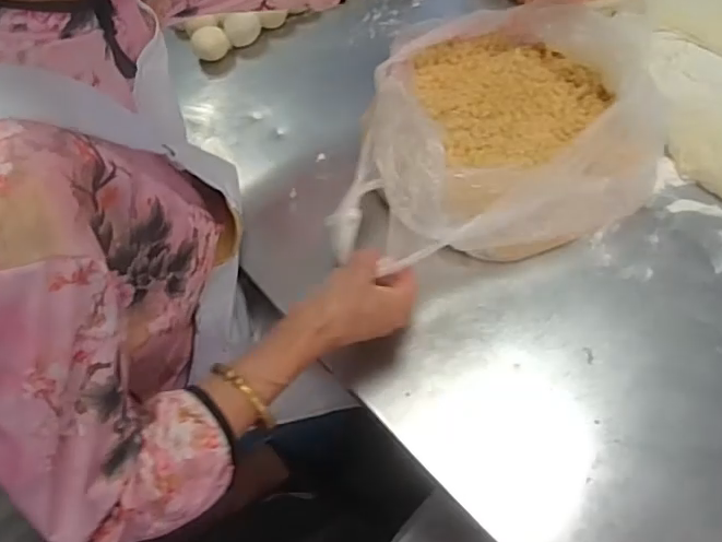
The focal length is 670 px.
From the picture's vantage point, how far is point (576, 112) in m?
0.661

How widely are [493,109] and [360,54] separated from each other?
0.189 metres

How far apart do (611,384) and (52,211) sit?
45.2 centimetres

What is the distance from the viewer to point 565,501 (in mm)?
491

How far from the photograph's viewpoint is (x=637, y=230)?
621 millimetres

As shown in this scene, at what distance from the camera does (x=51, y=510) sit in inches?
14.41

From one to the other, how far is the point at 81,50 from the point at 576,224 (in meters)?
0.432

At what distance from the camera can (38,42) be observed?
32.6 cm

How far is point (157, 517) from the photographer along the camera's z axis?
0.408 meters

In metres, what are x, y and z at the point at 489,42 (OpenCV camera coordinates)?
(0.145, -0.261, 0.726)

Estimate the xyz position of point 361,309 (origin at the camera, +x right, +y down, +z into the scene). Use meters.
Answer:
(0.001, 0.027, 0.485)

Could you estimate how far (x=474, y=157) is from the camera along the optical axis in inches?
24.68

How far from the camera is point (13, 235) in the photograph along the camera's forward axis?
0.293 metres

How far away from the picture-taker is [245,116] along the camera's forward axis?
0.737m

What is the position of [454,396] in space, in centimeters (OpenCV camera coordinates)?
(7.7, 10.4, 54.5)
